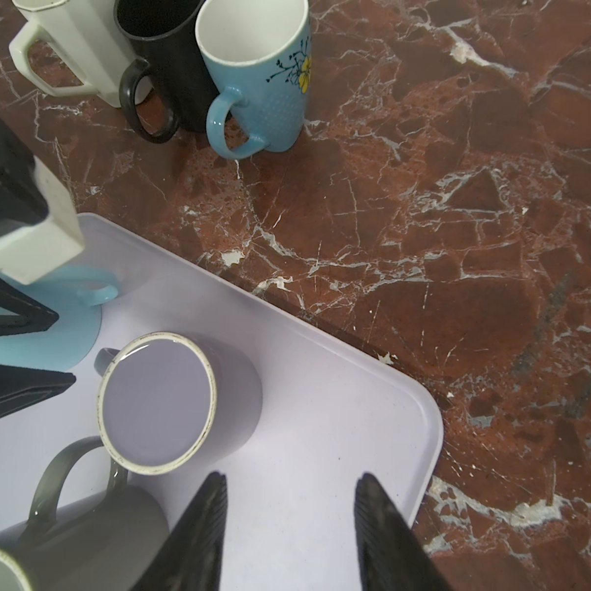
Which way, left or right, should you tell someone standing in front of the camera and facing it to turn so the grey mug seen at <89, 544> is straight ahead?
Right
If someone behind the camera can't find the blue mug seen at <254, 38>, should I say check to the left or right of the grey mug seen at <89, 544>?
Right
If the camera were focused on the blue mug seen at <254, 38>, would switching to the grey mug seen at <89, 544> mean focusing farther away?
No
